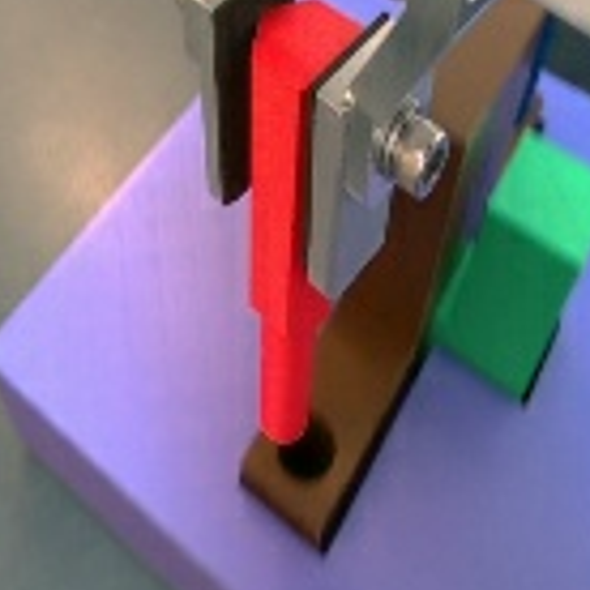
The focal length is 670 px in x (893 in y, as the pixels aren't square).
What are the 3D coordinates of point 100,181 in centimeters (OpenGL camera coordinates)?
(-10.1, 4.4, -34.2)

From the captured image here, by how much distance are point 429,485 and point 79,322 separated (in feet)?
0.424

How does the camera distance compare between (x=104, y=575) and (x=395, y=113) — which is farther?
(x=104, y=575)

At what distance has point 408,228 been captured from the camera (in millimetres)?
200

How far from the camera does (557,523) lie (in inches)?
8.32

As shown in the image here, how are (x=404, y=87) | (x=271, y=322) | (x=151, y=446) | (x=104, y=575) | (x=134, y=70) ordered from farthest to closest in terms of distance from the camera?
(x=134, y=70), (x=104, y=575), (x=151, y=446), (x=271, y=322), (x=404, y=87)

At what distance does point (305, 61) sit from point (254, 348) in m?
0.120

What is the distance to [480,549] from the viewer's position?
0.206 m

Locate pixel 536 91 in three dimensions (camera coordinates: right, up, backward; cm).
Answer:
(10.6, 6.7, -30.4)

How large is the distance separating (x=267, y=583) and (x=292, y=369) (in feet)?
0.174

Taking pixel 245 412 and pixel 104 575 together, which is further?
pixel 104 575

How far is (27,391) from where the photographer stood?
22.3 centimetres

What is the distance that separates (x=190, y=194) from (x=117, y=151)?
0.102 m

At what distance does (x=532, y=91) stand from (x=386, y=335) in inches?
4.19

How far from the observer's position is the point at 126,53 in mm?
389

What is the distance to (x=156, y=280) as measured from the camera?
0.813 ft

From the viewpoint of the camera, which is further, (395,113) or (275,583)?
(275,583)

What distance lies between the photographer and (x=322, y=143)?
124 millimetres

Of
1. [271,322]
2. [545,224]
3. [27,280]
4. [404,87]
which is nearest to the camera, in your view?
[404,87]

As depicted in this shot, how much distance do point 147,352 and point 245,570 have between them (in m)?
0.069

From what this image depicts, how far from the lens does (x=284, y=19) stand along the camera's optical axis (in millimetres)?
134

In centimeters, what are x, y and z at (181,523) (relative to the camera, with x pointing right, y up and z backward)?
(-3.6, -5.4, -20.5)

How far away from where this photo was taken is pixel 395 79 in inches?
4.50
